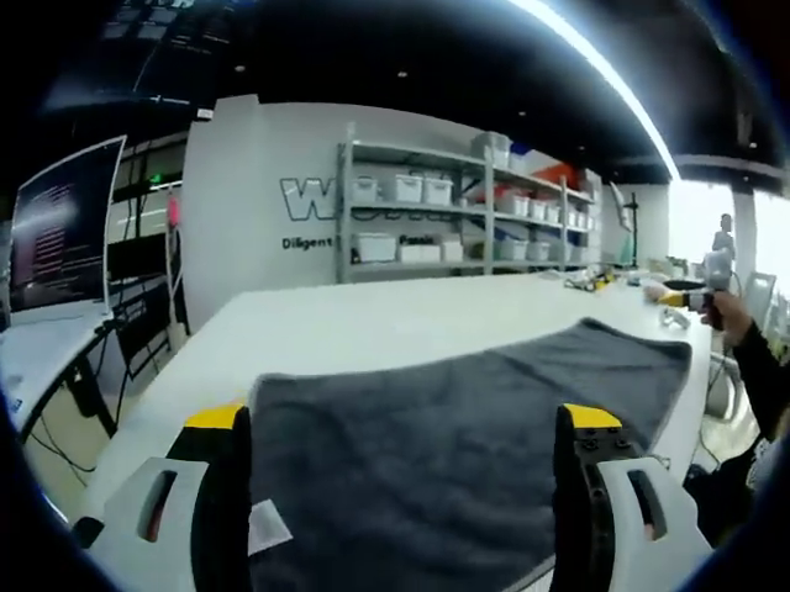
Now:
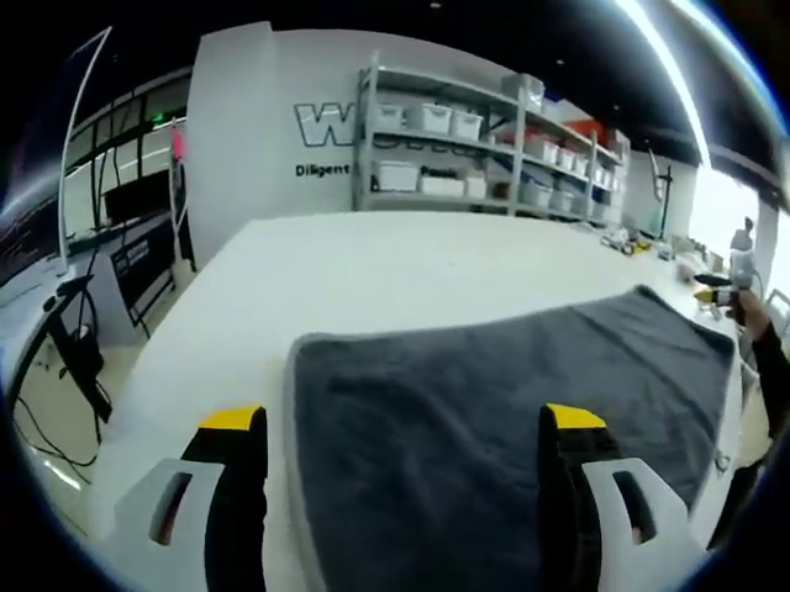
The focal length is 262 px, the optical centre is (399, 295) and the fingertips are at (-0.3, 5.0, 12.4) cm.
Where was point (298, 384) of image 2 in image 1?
[256, 409]
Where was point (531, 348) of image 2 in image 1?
[439, 386]
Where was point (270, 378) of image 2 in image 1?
[240, 402]
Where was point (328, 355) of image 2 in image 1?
[280, 389]
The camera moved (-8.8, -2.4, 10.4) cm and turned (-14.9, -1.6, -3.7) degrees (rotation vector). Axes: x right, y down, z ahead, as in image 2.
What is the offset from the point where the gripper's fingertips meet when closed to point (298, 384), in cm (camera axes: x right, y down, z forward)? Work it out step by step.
Same point in image 1: (256, 409)
Lens distortion: too large to triangulate
Estimated depth ≈ 19.0 cm
Right of the camera ≈ -8.1 cm
Down from the camera ≈ 7.2 cm
Offset = (right, down, depth) - fingertips = (-8.1, 7.2, 19.0) - (-0.3, 5.0, 12.4) = (-7.8, 2.2, 6.6) cm
Between the fingers? no
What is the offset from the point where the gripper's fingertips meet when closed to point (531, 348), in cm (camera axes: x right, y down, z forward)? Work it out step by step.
Same point in image 1: (439, 386)
Lens distortion: too large to triangulate
Estimated depth ≈ 25.1 cm
Right of the camera ≈ 14.2 cm
Down from the camera ≈ 5.7 cm
Offset = (right, down, depth) - fingertips = (14.2, 5.7, 25.1) - (-0.3, 5.0, 12.4) = (14.5, 0.7, 12.7) cm
Between the fingers? no
